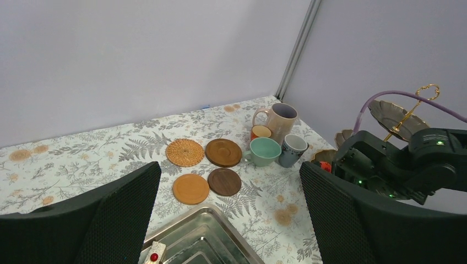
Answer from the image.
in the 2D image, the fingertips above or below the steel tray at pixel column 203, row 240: above
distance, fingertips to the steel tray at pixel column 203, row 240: 41.1 cm
